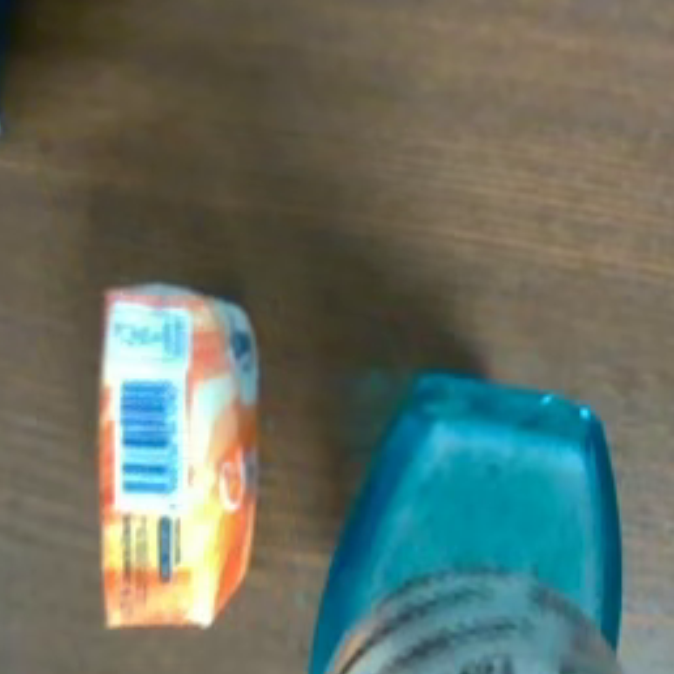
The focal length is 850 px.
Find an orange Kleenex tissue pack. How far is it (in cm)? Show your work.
Pixel: (181, 369)
Edges: (178, 288), (178, 623)
Size in the image = 623 − 288 = 335 px
Real size ≈ 7.4 cm
Depth = focal length × real size / size in the image = 850 × 7.4 / 335 = 18.8 cm
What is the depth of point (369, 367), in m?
0.234
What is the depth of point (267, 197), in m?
0.232
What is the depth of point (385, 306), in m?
0.232
